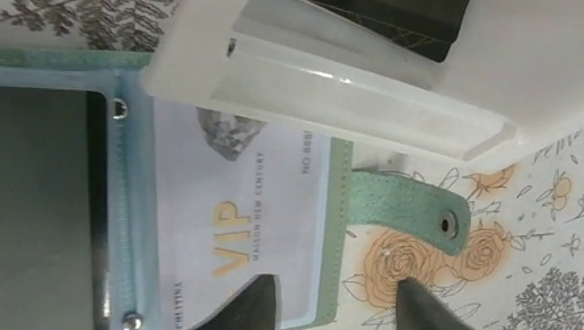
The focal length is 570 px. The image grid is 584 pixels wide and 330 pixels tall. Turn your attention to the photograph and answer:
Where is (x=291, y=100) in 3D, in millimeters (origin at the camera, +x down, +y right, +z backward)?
(-17, 0, -154)

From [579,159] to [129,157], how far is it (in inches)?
7.93

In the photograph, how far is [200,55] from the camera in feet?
0.436

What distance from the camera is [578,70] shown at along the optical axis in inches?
6.33

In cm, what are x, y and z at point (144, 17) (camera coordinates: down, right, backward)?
(-4.1, -4.2, -17.0)

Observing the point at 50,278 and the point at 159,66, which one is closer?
the point at 159,66

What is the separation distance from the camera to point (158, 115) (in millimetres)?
168

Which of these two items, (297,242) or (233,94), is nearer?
(233,94)

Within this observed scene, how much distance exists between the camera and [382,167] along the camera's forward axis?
216 mm

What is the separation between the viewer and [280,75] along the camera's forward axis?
0.145 m

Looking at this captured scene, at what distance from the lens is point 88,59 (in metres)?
0.167

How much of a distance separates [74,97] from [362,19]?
0.301 ft

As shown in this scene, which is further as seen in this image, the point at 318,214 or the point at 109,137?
the point at 318,214

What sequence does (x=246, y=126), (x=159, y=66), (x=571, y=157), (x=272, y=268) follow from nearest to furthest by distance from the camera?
(x=159, y=66) → (x=246, y=126) → (x=272, y=268) → (x=571, y=157)

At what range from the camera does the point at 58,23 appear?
0.163m

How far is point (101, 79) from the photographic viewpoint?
0.162 meters

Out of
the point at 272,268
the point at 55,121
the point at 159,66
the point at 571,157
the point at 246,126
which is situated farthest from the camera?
the point at 571,157

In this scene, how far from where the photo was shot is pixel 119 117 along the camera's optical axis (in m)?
0.164

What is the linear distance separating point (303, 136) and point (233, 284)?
2.21 inches

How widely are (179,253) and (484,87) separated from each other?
115 millimetres

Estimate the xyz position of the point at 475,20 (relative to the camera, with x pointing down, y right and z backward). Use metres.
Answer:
(-0.052, 0.066, -0.205)

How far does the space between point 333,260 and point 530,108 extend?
0.091 m

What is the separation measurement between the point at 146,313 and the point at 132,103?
0.225 feet
